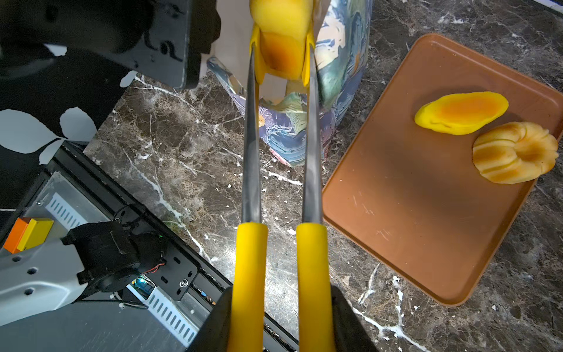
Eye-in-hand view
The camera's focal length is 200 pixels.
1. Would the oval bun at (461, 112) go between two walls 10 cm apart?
Yes
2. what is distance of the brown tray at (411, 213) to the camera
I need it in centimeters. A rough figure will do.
34 cm
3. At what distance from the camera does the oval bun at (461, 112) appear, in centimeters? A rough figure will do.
31 cm
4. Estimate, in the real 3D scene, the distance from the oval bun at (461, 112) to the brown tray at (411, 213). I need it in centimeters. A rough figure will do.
17 cm
